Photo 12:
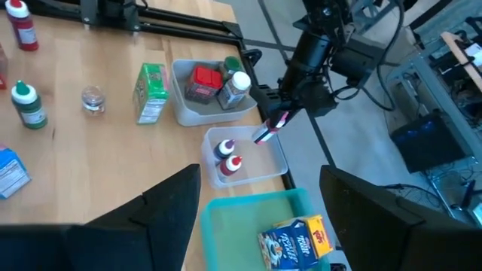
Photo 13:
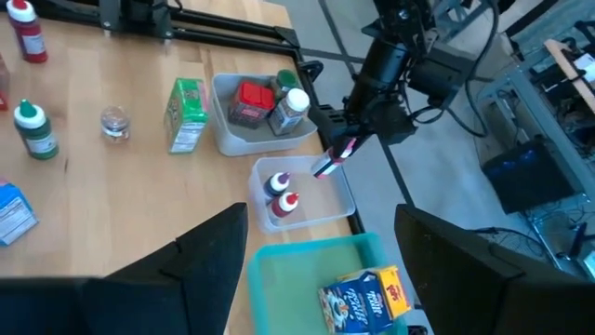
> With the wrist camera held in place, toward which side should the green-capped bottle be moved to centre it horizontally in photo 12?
right
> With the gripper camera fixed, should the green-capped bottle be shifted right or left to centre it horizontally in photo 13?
right
